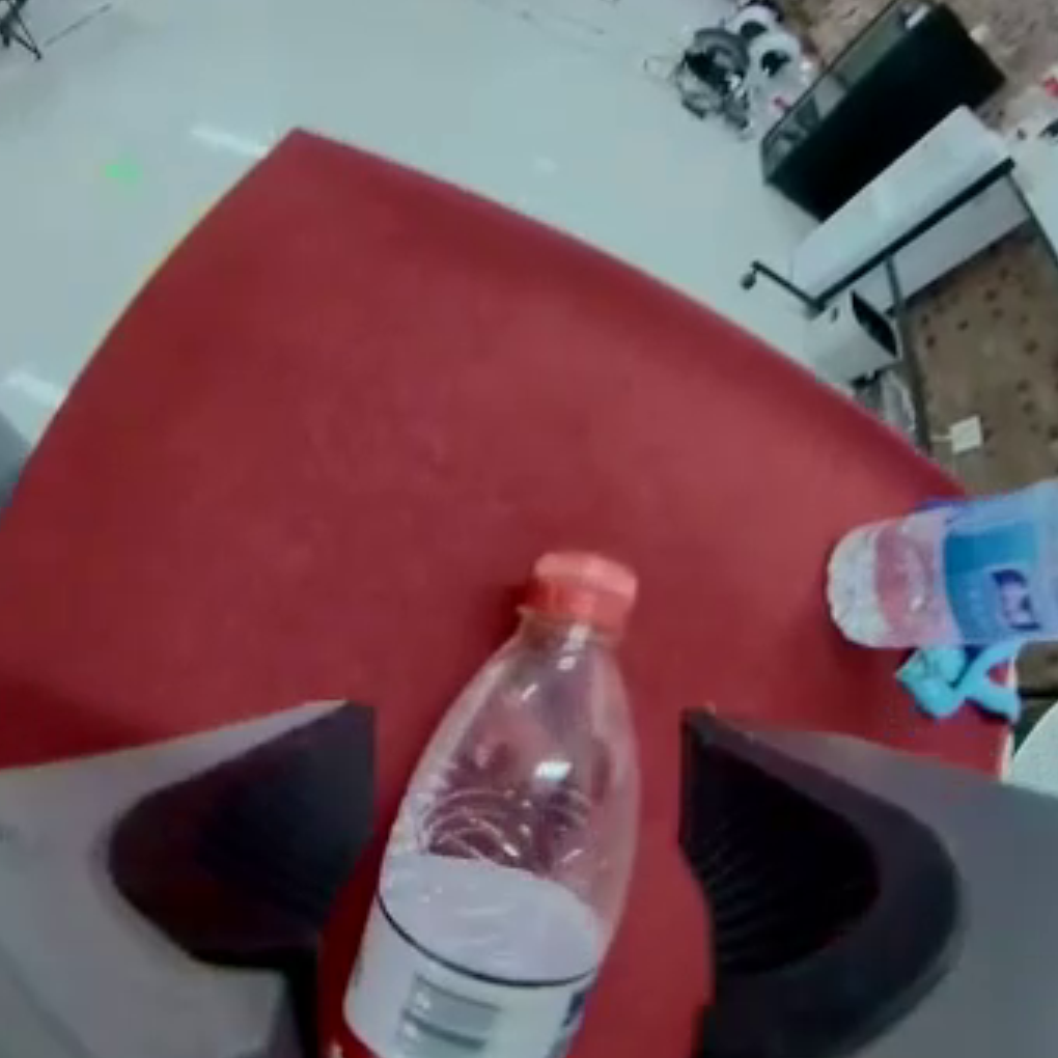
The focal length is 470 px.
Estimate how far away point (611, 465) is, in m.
0.199
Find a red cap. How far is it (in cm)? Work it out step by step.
Location: (574, 583)
Endpoints: (534, 577), (634, 601)
Span in pixels = √((634 - 534)² + (601 - 577)²) = 103 px
Actual span ≈ 3.7 cm
Distance from the camera = focal length · actual span / span in pixels = 470 · 3.7 / 103 = 16.9 cm
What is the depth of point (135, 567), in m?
0.132
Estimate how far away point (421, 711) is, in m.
0.150
